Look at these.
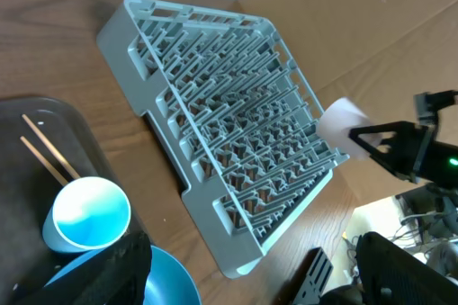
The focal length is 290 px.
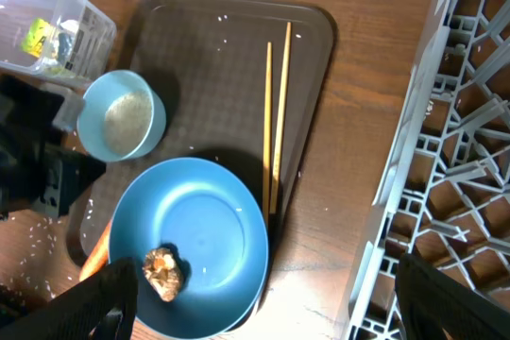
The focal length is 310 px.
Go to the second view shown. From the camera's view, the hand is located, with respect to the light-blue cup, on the right.
